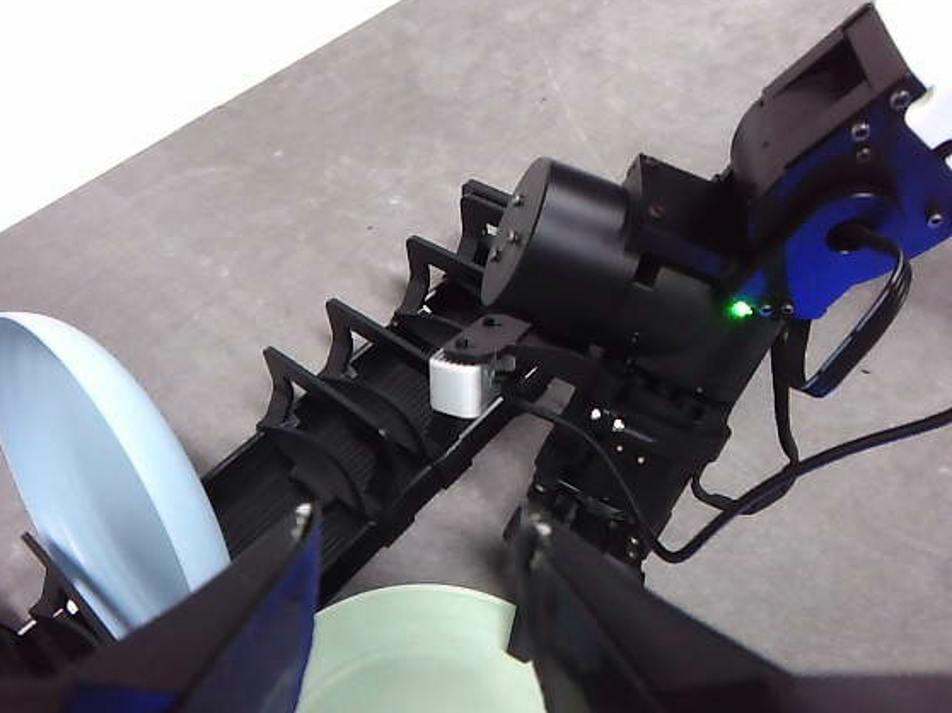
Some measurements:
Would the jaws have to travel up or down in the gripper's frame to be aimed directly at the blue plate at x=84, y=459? down
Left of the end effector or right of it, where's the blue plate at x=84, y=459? left
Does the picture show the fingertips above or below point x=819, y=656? above
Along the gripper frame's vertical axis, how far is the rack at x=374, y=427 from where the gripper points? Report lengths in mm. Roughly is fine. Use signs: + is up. -101
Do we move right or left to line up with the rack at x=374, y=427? left
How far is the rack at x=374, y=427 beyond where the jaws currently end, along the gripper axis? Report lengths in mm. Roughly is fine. 274
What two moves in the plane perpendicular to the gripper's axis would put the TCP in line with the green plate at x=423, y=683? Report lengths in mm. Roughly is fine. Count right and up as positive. [2, -211]
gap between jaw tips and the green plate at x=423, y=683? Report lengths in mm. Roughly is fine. 295
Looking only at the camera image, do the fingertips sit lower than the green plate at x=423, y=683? no
